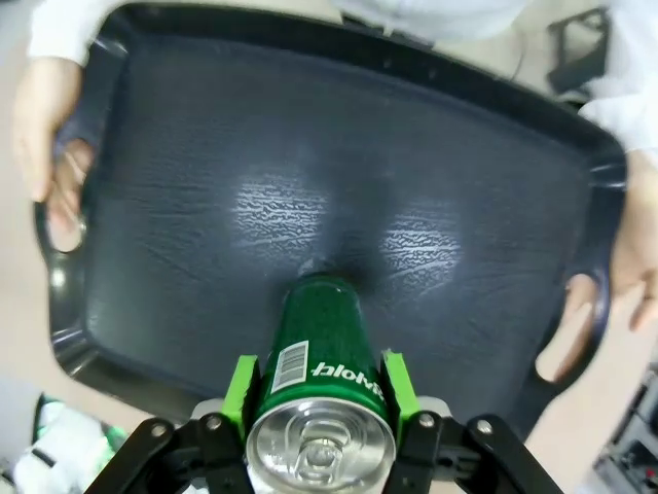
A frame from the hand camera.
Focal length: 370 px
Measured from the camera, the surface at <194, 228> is 25.7 cm away.
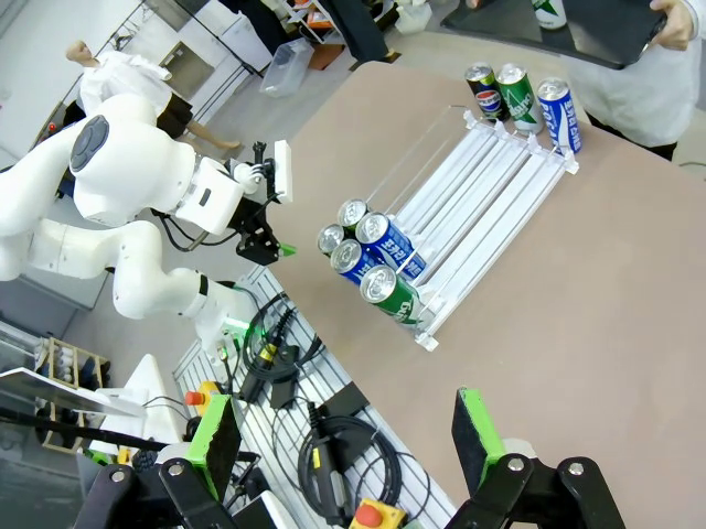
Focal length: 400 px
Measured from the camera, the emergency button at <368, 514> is 56.9 cm away.
